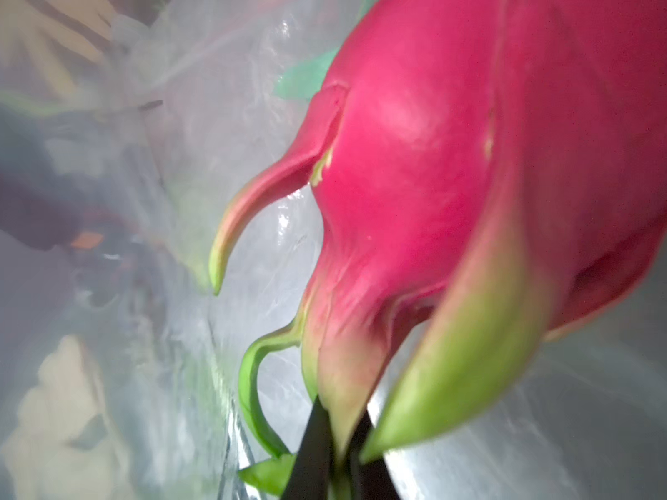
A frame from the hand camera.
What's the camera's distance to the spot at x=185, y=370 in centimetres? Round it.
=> 24 cm
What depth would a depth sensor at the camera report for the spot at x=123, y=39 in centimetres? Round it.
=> 42 cm
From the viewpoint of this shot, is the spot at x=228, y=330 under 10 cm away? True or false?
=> False
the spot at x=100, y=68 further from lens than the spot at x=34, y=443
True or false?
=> True
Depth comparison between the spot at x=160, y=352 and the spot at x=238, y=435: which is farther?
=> The spot at x=160, y=352
